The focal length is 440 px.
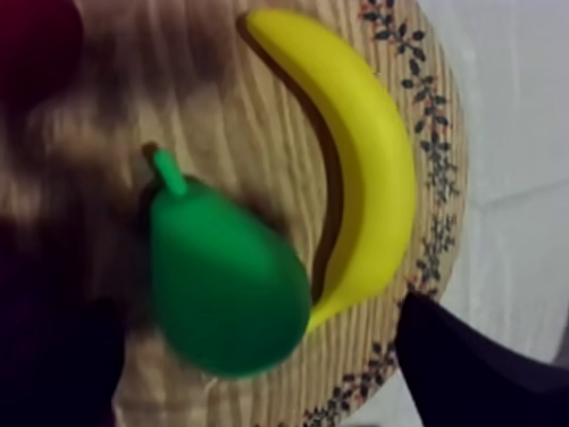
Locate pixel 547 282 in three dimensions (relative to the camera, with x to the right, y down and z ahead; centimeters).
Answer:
(22.1, 5.6, 31.6)

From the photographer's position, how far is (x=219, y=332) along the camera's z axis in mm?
164

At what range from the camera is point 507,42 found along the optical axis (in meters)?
0.262

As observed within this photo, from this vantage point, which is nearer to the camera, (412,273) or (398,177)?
(398,177)

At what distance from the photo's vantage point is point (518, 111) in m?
0.274

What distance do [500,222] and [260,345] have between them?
0.668 ft

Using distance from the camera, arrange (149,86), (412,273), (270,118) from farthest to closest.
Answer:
(412,273) → (270,118) → (149,86)

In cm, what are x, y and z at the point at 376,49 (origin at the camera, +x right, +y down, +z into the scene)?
(4.9, -8.5, 21.4)

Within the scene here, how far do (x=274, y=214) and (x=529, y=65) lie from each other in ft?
0.728

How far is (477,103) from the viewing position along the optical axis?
25.9 cm

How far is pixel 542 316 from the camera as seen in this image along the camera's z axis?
1.057 feet

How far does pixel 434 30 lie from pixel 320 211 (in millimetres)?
132

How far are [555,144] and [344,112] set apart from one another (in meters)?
0.215

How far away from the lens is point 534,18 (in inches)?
10.62

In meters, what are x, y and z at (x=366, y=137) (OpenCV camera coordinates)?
(0.036, -0.033, 0.189)

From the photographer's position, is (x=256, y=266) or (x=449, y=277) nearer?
(x=256, y=266)

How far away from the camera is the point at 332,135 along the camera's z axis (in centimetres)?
20.3

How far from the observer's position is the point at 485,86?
26.0 cm

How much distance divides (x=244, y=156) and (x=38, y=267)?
11.4 centimetres

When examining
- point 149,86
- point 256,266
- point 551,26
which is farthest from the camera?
point 551,26

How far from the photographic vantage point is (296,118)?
0.711 feet

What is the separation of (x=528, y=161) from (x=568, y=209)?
0.238 feet

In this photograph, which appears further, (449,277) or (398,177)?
(449,277)
